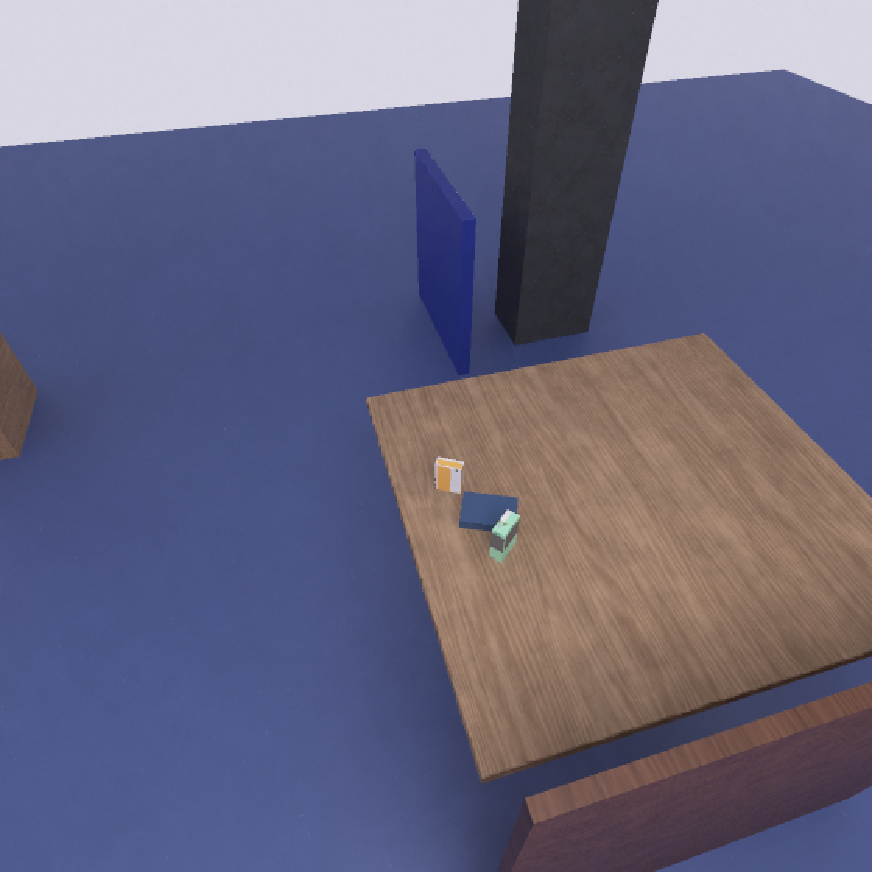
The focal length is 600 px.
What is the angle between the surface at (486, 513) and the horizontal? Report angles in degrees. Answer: 0 degrees
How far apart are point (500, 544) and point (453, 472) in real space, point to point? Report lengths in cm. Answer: 17.4 cm
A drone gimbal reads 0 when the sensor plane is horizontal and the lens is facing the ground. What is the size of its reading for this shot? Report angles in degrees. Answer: 44 degrees
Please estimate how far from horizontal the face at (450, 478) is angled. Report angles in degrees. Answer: 90 degrees
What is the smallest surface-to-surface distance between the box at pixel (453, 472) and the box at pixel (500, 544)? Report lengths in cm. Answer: 12.6 cm
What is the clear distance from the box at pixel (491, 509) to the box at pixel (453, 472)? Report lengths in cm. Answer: 1.3 cm
